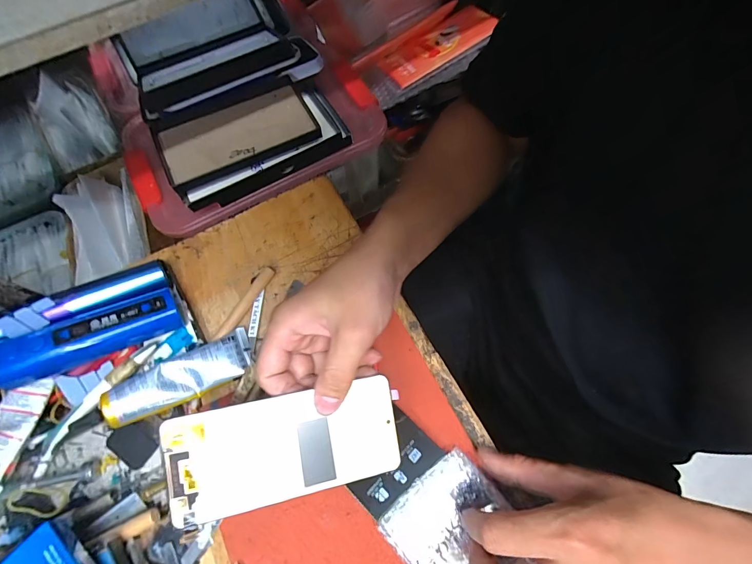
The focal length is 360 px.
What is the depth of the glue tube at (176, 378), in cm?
30.6
